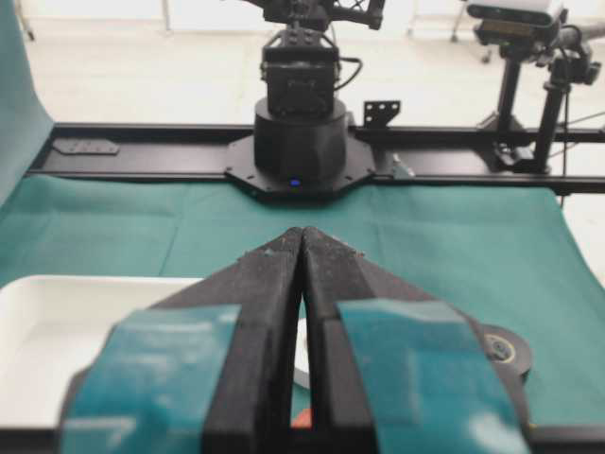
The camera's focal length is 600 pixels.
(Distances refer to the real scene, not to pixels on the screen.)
distance between the spot at pixel (445, 137) and the spot at pixel (517, 190): 16.6 cm
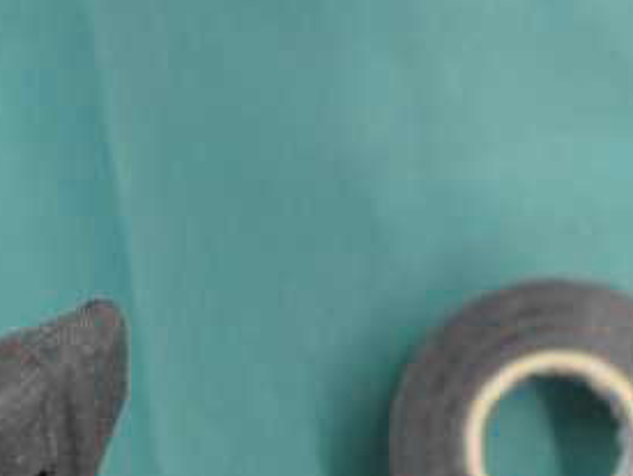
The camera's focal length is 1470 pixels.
distance between the spot at pixel (367, 14) and the spot at pixel (56, 290): 8.8 cm
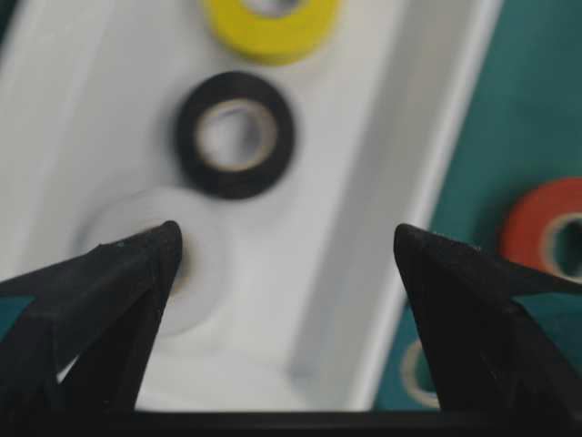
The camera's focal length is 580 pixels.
distance between the spot at pixel (356, 230) and the spot at pixel (478, 324): 20.0 cm
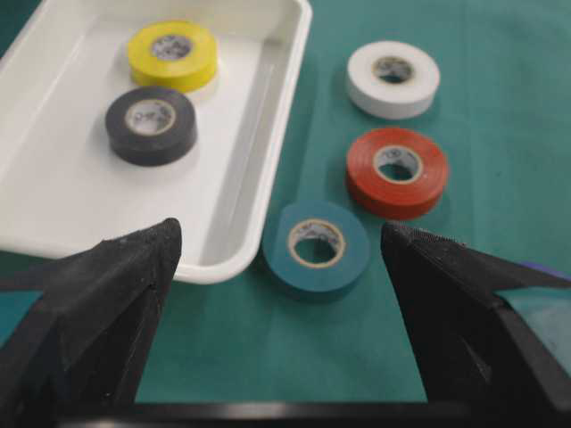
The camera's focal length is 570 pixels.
distance between the spot at pixel (206, 85) and the spot at pixel (527, 225): 27.3 cm
